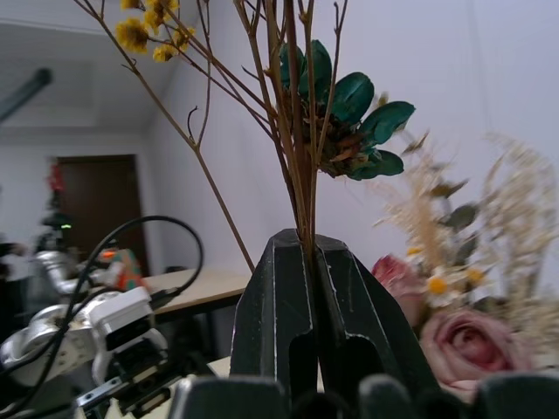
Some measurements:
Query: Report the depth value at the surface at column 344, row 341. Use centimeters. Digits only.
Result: 6.2
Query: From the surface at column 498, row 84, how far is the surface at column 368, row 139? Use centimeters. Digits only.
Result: 62.3
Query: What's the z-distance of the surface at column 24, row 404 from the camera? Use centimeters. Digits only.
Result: 33.7
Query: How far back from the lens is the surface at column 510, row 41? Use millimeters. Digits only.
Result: 566
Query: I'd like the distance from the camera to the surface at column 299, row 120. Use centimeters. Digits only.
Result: 8.7
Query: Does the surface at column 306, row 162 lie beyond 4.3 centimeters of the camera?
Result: yes
